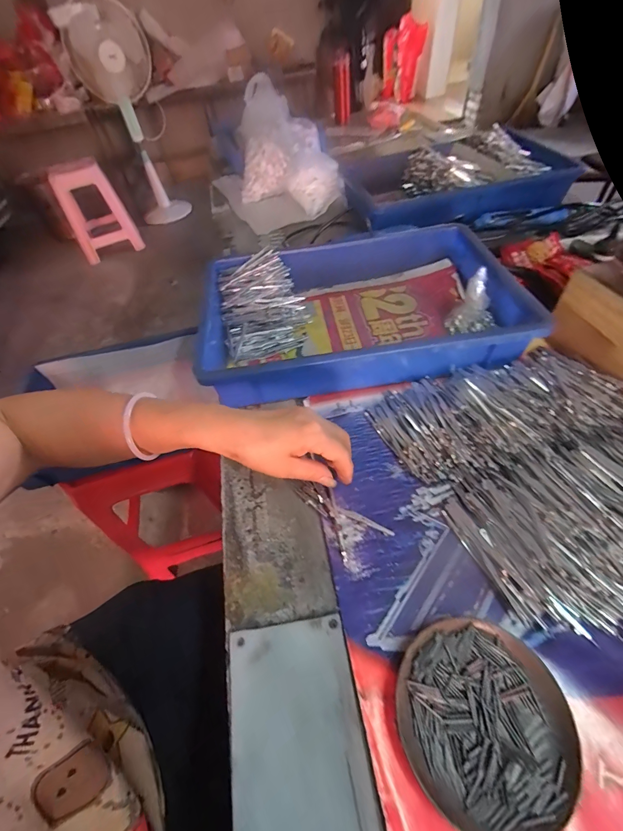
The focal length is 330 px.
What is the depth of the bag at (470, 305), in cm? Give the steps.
Edge pixels: (480, 266), (480, 330)
True size ≈ 9.1 cm
Size in the image = 330 − 266 = 64 px
Depth = focal length × true size / size in the image = 330 × 9.1 / 64 = 46.9 cm
